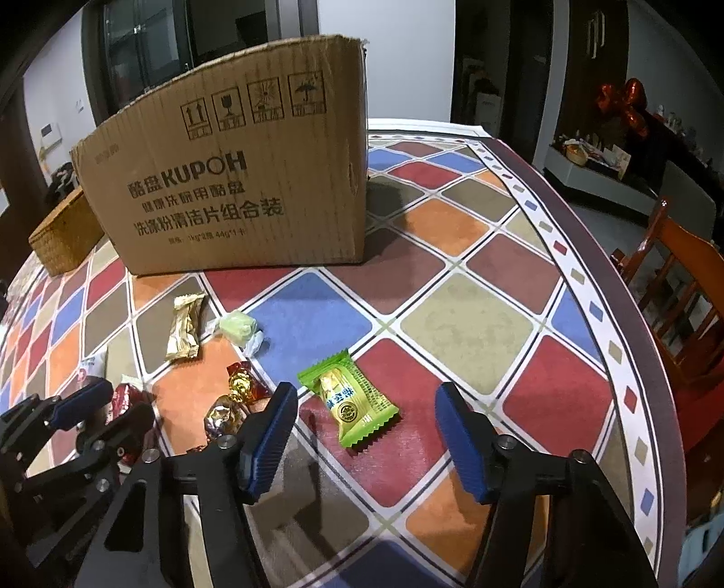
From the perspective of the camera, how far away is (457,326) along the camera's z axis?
0.163 metres

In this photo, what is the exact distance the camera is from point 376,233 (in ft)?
0.732

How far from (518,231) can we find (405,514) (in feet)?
0.794

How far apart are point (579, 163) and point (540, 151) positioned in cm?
60.3

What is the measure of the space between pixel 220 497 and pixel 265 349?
0.367 feet

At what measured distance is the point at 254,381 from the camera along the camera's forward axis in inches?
5.18

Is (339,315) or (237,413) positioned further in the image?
(339,315)

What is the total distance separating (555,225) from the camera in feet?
0.771

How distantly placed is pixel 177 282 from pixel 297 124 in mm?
167

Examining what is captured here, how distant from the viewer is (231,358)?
0.503ft

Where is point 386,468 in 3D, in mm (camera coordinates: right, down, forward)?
(9, 73, 114)

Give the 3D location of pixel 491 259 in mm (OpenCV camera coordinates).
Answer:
(98, -41, 201)

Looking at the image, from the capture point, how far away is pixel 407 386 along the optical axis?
0.141 metres

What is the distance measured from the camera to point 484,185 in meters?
0.282

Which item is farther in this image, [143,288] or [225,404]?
[143,288]

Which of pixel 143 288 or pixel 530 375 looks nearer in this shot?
pixel 530 375

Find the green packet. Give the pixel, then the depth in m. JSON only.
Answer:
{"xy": [351, 407], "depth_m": 0.123}

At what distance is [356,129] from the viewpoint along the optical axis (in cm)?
12.1
